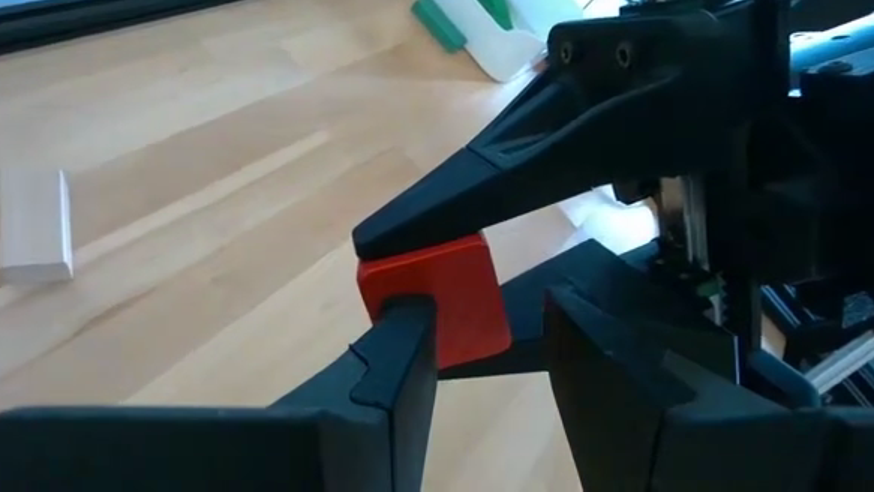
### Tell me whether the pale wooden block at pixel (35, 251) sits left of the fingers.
yes

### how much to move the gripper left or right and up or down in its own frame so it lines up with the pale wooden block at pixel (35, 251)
left by 23 centimetres / down by 5 centimetres

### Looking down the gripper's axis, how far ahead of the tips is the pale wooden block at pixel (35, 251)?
~15 centimetres

